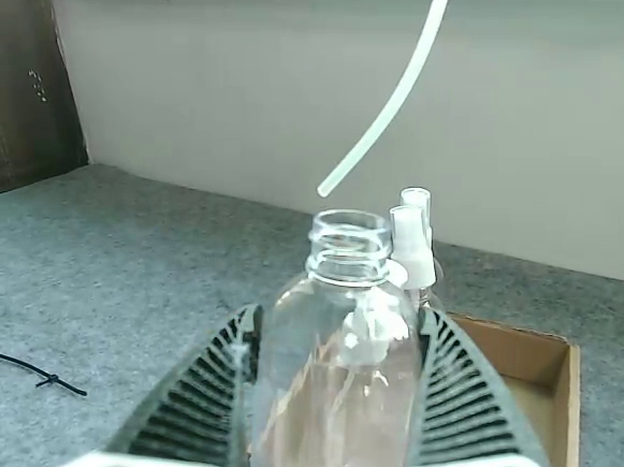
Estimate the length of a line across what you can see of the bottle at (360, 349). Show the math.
Actual size ≈ 3.7 cm
Opposite edges: (260, 344), (420, 352)
Size in the image = sqrt((420 - 260)^2 + (352 - 344)^2) = 160 px
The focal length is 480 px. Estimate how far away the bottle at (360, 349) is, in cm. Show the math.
Distance from the camera = focal length * actual size / size in the image = 480 * 3.7 / 160 = 11.1 cm
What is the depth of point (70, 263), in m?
0.485
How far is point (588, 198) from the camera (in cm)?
43.8
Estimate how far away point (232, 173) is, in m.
0.622
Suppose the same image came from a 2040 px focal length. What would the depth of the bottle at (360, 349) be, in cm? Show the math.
Distance from the camera = focal length * actual size / size in the image = 2040 * 3.7 / 160 = 47.2 cm
